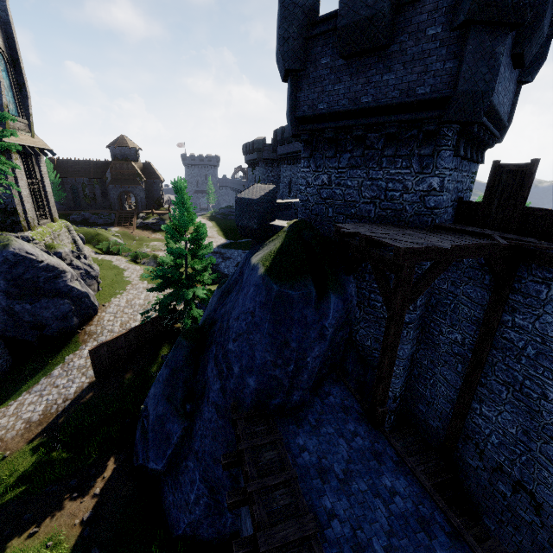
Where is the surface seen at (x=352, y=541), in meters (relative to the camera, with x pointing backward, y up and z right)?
(-5.22, -5.00, 1.43)

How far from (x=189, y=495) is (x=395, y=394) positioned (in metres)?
8.00

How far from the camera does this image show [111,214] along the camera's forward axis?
5075 centimetres

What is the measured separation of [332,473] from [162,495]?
27.1 ft

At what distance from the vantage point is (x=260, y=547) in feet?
16.5

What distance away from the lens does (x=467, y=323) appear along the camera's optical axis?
8438mm

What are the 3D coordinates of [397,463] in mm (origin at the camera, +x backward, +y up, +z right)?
(-6672, -4514, 2909)

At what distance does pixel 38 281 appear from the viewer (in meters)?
16.1

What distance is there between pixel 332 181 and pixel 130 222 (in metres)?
51.5

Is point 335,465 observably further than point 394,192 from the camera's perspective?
No

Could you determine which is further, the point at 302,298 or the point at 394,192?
the point at 394,192

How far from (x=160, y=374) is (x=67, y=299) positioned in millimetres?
10605

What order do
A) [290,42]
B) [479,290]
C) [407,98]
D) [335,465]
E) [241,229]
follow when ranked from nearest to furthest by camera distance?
[335,465], [407,98], [479,290], [290,42], [241,229]

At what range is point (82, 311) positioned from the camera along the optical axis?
18766 mm

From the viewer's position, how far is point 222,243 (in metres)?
49.3

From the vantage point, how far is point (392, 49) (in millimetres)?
7129

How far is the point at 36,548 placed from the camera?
948 cm

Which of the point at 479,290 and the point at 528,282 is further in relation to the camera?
the point at 479,290

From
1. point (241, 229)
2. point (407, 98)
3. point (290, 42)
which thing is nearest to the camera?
point (407, 98)

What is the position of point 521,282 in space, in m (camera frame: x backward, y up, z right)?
(-6.98, -0.14, 6.18)

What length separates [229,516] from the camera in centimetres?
912

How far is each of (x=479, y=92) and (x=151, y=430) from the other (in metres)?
15.2

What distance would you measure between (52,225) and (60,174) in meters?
40.0
